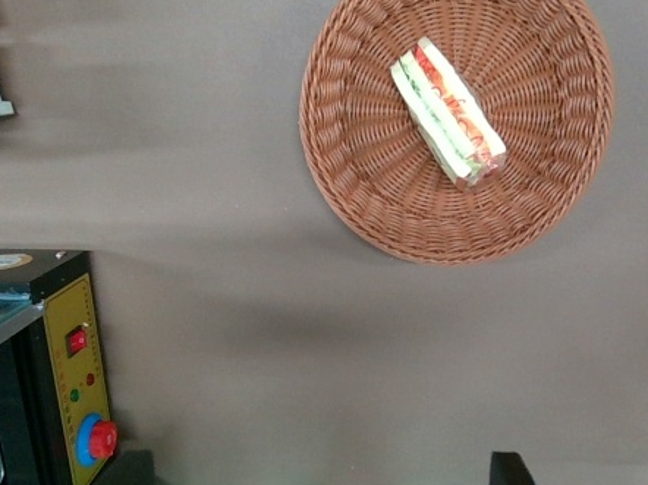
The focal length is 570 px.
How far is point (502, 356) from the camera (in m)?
0.67
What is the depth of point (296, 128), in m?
0.59
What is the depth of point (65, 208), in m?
0.62
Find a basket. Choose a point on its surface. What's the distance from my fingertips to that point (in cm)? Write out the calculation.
Where the fingertips would meet: pixel (326, 460), depth: about 16.3 cm
Basket: pixel (509, 22), depth: about 54.7 cm
Ahead = object depth - fingertip depth = 54.7 - 16.3 = 38.4 cm
Right of the fingertips: about 14.8 cm
Down from the fingertips: about -30.0 cm
Total distance = sqrt(ahead^2 + right^2 + down^2) = sqrt(38.4^2 + 14.8^2 + (-30.0)^2) = 50.9 cm
